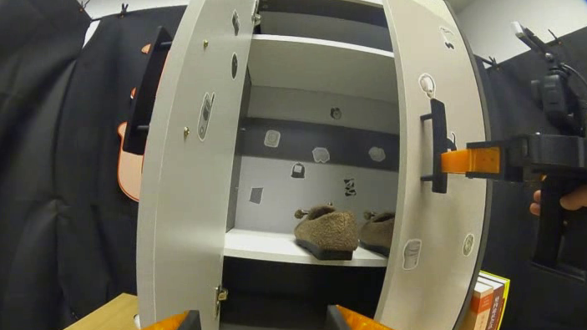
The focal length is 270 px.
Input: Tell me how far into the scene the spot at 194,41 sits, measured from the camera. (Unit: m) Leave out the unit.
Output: 0.179
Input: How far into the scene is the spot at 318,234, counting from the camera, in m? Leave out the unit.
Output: 0.373
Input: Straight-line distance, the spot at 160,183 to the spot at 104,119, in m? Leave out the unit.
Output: 1.002
